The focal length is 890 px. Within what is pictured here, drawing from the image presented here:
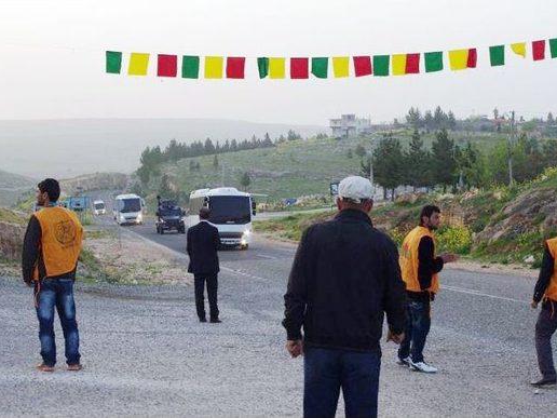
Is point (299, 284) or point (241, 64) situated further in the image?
point (241, 64)

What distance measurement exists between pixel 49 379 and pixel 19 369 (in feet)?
2.46

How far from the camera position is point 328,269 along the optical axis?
5040mm

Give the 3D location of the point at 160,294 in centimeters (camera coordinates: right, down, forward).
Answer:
(-260, 187, 1951)

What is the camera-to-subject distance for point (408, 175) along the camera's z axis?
254ft

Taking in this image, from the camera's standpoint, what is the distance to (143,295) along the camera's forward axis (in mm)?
19213

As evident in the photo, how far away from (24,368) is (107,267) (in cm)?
1896

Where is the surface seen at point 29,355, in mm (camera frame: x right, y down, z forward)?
(-2902, 1713, 10376)

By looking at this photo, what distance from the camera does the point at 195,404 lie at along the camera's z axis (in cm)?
793

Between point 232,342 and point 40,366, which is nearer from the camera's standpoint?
point 40,366

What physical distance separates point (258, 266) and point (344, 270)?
23.5 meters

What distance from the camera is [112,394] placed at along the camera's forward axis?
8177 millimetres

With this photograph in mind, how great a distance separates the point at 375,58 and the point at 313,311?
17348 mm

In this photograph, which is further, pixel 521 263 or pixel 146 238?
pixel 146 238

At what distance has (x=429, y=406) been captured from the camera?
7920 millimetres

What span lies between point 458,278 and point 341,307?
18373mm

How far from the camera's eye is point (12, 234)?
22012 mm

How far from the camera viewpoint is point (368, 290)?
504 cm

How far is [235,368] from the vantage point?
993 centimetres

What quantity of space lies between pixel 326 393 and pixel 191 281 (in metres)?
18.3

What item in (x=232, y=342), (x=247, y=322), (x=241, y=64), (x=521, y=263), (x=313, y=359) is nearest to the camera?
(x=313, y=359)

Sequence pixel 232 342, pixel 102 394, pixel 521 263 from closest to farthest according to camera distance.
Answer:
pixel 102 394
pixel 232 342
pixel 521 263

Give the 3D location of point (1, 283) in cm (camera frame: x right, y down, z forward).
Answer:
(-577, 155, 1853)
